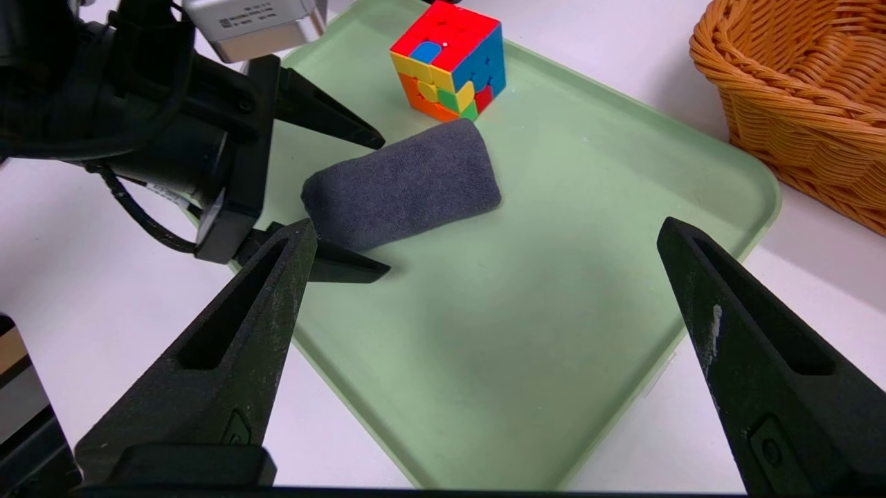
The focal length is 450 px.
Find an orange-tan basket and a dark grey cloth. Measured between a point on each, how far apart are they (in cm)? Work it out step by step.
Orange-tan basket: at (789, 54), depth ≈ 28.8 cm
Dark grey cloth: at (395, 192), depth ≈ 26.6 cm
Offset in the image plane ≈ 26.9 cm
Depth offset = 28.8 − 26.6 = 2.2 cm
Total distance = √(offset in the image plane² + depth offset²) = √(26.9² + 2.2²) = 27.0 cm
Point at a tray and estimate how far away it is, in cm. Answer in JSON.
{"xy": [490, 355], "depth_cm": 25.2}
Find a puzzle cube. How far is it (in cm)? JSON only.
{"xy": [447, 54], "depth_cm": 29.1}
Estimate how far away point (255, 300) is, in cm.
8.6
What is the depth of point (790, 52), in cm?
28.8
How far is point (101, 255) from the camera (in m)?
0.345
